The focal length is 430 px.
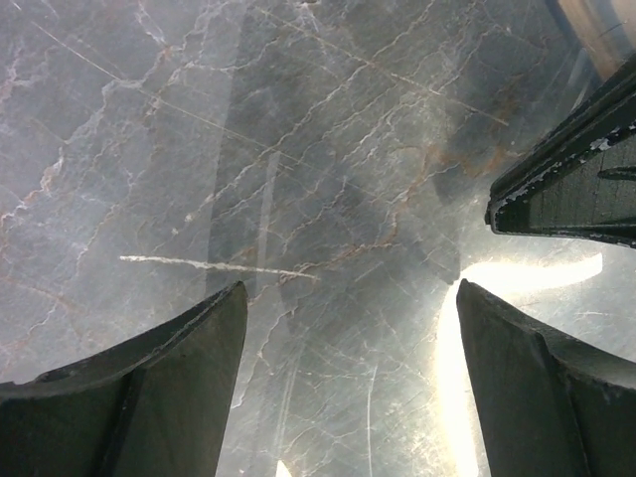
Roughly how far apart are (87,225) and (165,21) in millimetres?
70

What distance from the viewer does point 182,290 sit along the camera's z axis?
16.1cm

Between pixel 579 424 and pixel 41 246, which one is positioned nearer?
pixel 579 424

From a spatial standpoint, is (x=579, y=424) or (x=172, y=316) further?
(x=172, y=316)

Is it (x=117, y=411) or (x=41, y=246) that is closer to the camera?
(x=117, y=411)

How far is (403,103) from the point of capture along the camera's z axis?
14.5 centimetres

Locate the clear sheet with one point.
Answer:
(328, 199)

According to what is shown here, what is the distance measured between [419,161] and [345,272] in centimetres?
5.0

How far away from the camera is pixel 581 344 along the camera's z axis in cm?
8.8

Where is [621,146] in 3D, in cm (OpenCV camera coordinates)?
(7.7, -2.3, 10.2)

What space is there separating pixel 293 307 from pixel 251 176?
52 mm

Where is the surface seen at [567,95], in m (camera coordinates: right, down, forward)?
(0.091, -0.052, 0.148)

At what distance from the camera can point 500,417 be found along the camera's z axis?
10.3 cm

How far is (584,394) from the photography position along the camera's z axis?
0.211 feet

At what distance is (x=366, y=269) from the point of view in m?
0.164

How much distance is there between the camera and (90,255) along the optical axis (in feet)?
0.507

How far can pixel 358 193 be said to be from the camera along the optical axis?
0.154 metres

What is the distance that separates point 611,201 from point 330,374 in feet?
0.395
